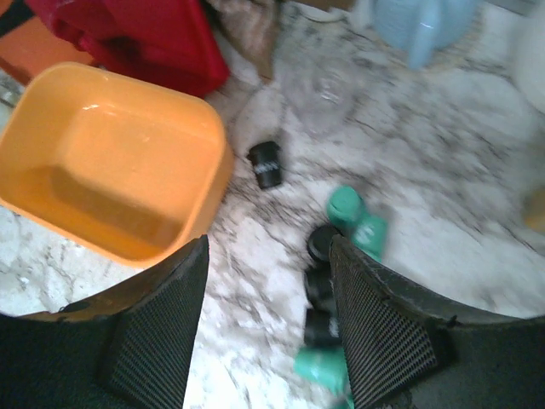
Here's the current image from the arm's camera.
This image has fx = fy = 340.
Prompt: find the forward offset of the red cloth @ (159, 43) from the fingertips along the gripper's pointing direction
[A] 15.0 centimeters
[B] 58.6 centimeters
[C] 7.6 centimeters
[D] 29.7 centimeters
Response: D

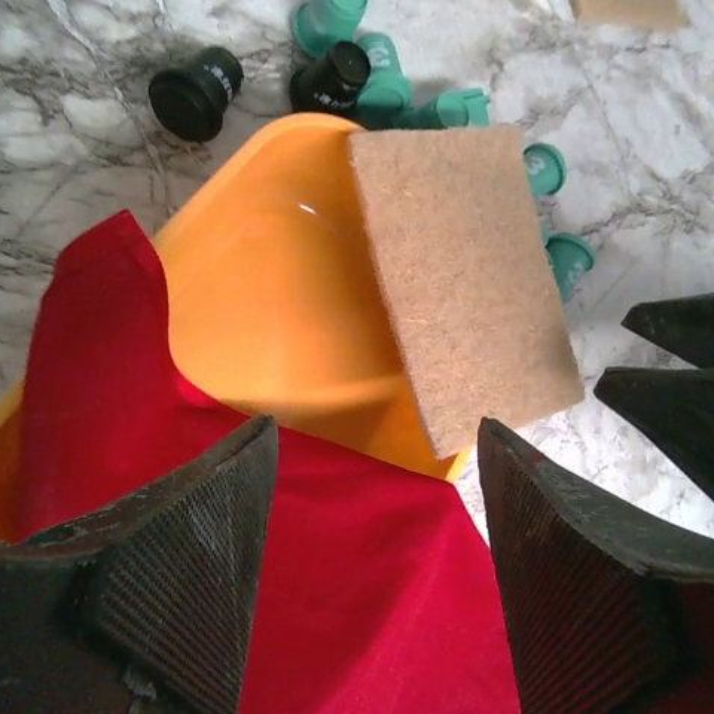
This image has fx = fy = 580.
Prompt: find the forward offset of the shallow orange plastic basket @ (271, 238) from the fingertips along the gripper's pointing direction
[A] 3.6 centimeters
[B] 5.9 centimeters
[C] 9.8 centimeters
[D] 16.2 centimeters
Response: D

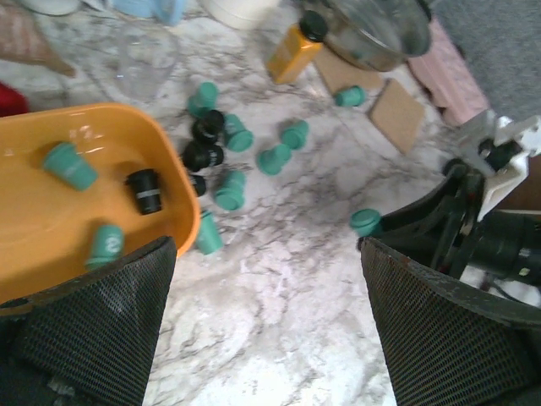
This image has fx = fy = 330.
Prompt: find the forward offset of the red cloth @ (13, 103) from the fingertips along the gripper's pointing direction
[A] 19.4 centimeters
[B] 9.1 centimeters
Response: A

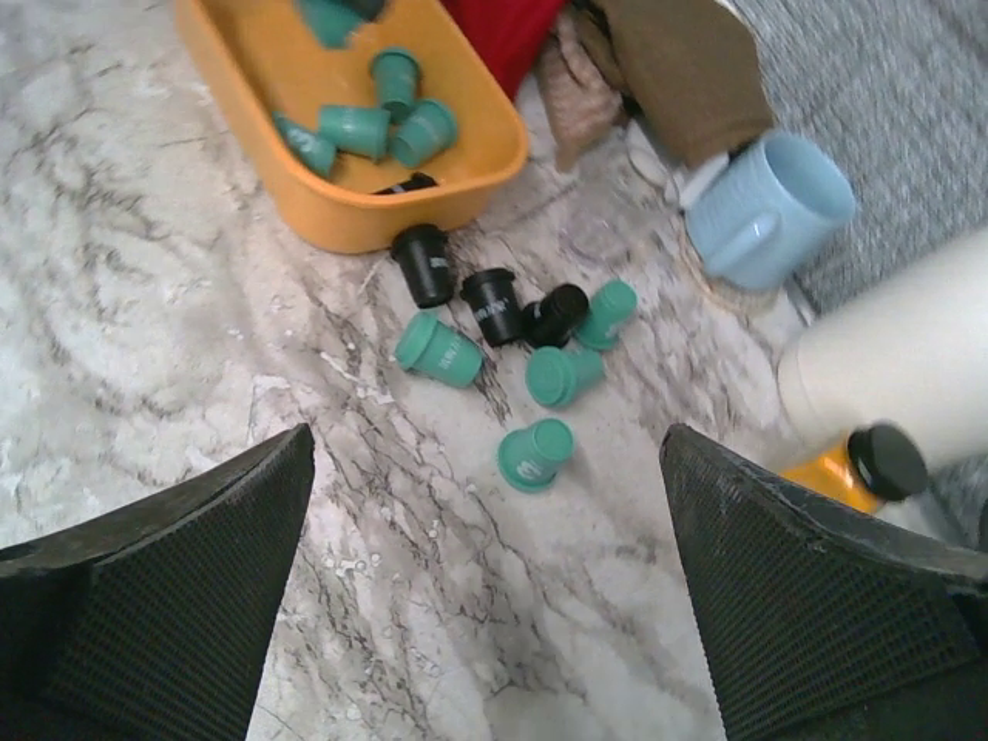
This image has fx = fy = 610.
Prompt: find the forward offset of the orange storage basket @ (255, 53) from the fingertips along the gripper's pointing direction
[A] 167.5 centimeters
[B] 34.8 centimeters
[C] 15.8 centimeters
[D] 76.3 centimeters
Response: B

